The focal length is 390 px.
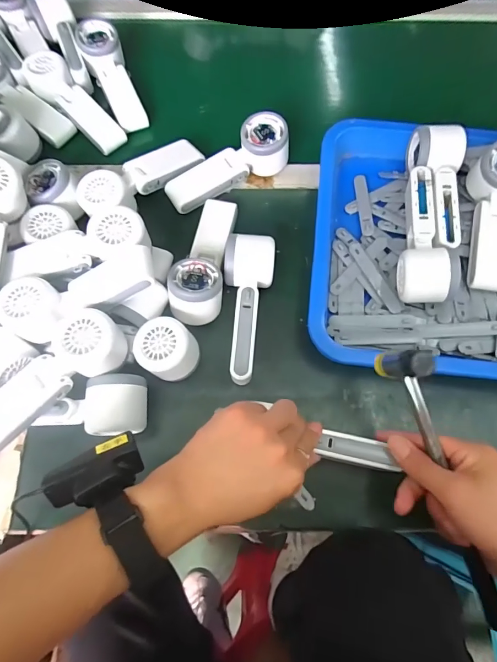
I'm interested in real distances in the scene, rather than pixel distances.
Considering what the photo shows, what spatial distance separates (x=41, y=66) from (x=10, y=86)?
0.06m

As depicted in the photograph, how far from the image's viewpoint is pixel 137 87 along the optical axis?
21.97 inches

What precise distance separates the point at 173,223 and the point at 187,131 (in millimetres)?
188

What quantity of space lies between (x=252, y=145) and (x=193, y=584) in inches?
36.18

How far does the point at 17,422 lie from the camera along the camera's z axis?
0.35 m

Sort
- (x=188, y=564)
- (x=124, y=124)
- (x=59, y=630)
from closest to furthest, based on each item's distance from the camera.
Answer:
1. (x=59, y=630)
2. (x=124, y=124)
3. (x=188, y=564)

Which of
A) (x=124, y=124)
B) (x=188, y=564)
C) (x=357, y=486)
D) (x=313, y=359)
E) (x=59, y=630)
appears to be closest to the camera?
(x=59, y=630)

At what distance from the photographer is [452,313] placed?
43.4 cm

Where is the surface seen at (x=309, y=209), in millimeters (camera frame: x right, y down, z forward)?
(79, -158, 504)

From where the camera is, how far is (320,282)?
43.2 centimetres

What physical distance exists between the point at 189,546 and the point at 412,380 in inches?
37.15

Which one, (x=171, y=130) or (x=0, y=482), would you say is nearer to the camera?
(x=0, y=482)

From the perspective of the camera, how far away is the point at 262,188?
0.52 metres

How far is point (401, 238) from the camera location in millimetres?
473

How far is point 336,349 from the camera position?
409 millimetres

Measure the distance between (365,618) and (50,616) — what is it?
0.851 ft

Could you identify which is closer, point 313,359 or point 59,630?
point 59,630

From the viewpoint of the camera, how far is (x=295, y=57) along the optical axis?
0.85 meters

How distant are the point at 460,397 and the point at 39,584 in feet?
1.36

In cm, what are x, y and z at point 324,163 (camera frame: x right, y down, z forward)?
(9.4, -20.9, 48.2)

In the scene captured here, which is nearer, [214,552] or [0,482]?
[0,482]

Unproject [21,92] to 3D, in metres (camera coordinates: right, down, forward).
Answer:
(-0.318, -0.334, 0.541)

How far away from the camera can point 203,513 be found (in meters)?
0.28
